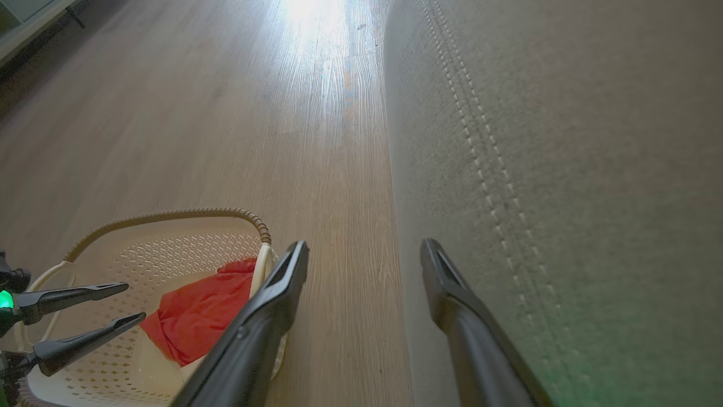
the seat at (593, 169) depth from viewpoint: 9.9 centimetres
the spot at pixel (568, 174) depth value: 10.3 centimetres
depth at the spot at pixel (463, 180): 14.1 centimetres
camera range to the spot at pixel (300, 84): 79.0 centimetres
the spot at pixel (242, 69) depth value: 88.3 centimetres
